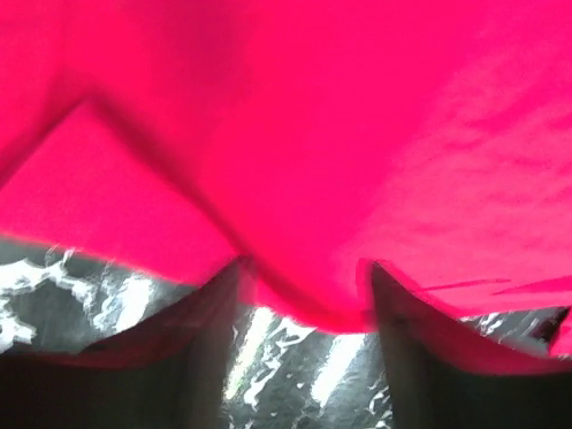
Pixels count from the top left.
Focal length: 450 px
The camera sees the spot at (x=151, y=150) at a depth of 169 millimetres.
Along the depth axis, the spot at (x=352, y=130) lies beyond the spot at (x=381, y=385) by 87 millimetres.
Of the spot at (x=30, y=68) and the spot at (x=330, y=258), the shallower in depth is the spot at (x=30, y=68).
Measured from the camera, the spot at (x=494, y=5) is 174 millimetres away.
